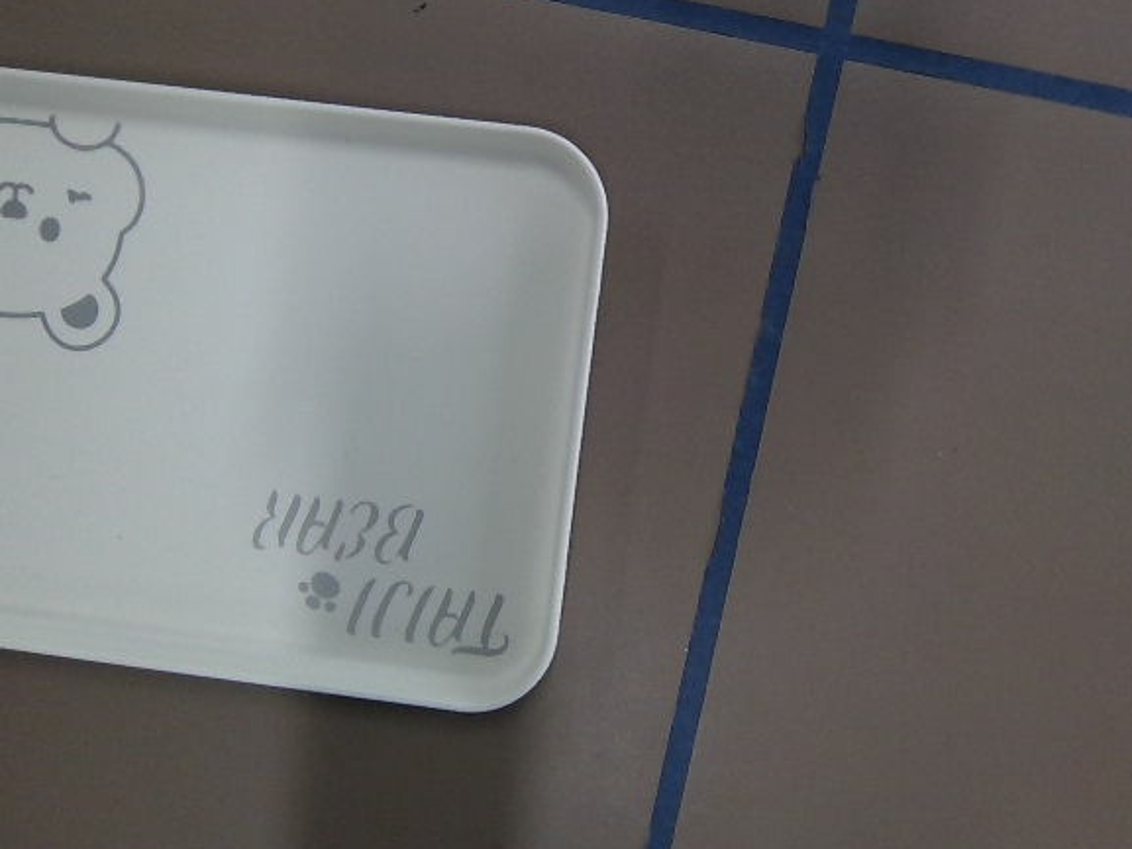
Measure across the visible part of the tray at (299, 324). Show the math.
Physical size ≈ 22.5 cm
Edge pixels: (243, 680), (308, 105)
Apparent size = √((308 − 243)² + (680 − 105)²) = 579 px
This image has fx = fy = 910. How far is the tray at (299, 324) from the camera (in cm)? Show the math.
Depth = focal length × physical size ÷ apparent size = 910 × 22.5 ÷ 579 = 35.4 cm
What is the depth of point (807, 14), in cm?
34.8
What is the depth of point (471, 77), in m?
0.352
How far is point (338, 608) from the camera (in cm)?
35.7
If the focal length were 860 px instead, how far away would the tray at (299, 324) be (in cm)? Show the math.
Depth = focal length × physical size ÷ apparent size = 860 × 22.5 ÷ 579 = 33.4 cm
